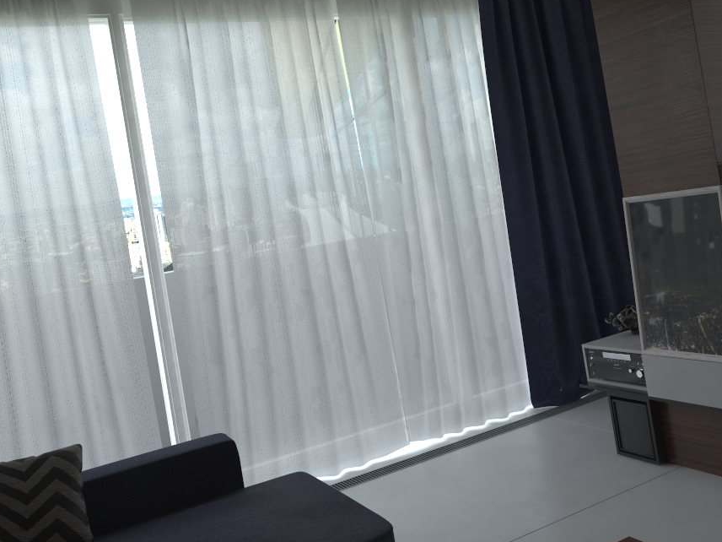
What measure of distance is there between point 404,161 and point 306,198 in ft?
2.10

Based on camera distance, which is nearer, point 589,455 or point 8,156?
point 8,156

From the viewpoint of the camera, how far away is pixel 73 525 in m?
2.65

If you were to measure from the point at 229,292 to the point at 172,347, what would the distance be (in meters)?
0.39

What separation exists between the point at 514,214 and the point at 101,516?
9.24 ft

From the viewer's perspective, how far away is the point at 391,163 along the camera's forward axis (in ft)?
13.5

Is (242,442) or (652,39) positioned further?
(242,442)

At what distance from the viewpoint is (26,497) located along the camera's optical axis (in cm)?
265

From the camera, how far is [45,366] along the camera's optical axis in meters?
3.36

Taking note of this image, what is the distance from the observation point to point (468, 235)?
439cm

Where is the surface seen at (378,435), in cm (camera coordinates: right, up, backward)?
(9, -88, -409)

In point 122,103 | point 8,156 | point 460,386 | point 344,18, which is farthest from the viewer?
point 460,386

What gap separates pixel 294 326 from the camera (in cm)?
393

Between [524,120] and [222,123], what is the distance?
1.88 metres

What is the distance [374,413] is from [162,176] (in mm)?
1669

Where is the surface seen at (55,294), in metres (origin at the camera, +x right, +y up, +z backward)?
(-1.40, -0.10, -3.43)

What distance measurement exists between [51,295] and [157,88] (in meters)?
1.09

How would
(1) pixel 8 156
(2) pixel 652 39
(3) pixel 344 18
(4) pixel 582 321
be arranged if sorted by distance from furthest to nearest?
1. (4) pixel 582 321
2. (3) pixel 344 18
3. (1) pixel 8 156
4. (2) pixel 652 39

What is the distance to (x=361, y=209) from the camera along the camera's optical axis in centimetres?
407

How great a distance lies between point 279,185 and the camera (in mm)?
3871

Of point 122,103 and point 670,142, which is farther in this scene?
point 122,103

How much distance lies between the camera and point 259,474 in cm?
382

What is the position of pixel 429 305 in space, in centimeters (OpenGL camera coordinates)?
(39, -19, -429)
